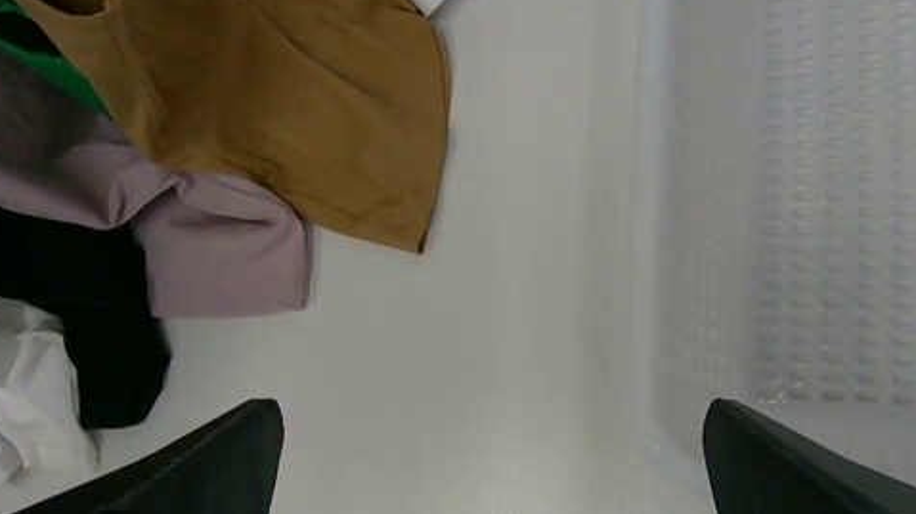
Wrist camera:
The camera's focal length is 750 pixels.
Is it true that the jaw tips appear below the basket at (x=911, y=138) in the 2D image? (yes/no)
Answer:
yes
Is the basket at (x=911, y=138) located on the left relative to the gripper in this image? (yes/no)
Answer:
no
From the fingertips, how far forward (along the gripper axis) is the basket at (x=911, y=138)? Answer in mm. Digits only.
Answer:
235
